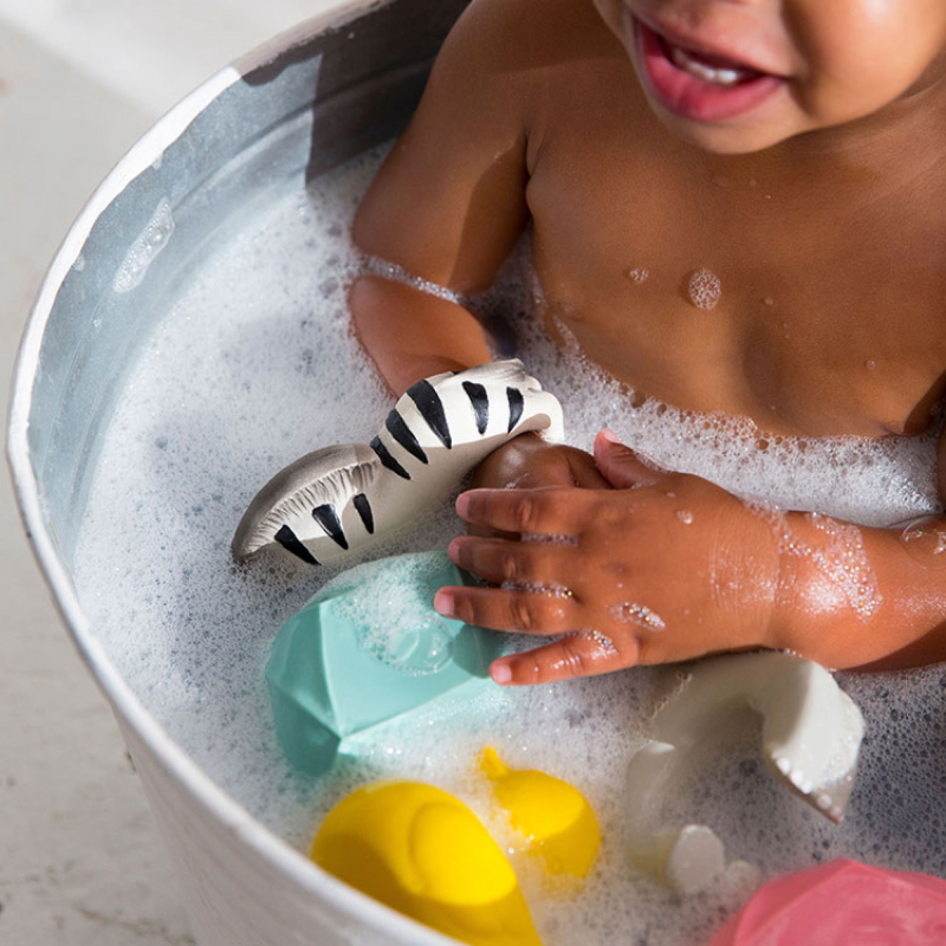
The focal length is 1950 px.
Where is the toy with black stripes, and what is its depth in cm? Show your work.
Pixel: (395, 464)
Edges: (233, 555), (540, 385)
Size in pixels = sqrt((540 - 233)^2 + (555 - 385)^2) = 351 px
True size: about 11.2 cm
Distance from the camera = focal length * true size / size in pixels = 1950 * 11.2 / 351 = 62.2 cm
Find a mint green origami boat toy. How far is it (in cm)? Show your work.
Pixel: (372, 655)
Edges: (277, 722), (470, 582)
Size in pixels = sqrt((470 - 277)^2 + (722 - 582)^2) = 238 px
True size: about 7.0 cm
Distance from the camera = focal length * true size / size in pixels = 1950 * 7.0 / 238 = 57.4 cm
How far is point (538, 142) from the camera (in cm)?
64.1
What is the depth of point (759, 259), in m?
0.613
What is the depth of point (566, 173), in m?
0.632
